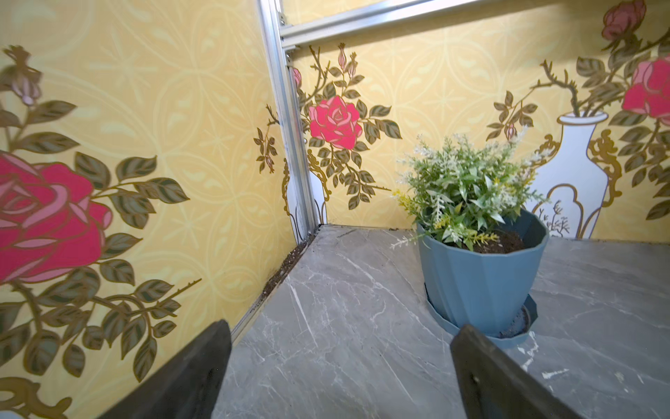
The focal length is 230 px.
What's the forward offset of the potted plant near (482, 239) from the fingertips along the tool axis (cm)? 12.5 centimetres
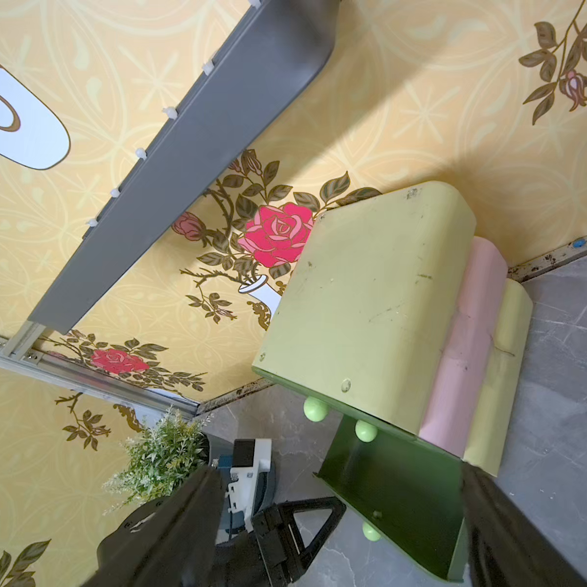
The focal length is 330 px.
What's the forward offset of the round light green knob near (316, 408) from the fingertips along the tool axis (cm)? 16.5 centimetres
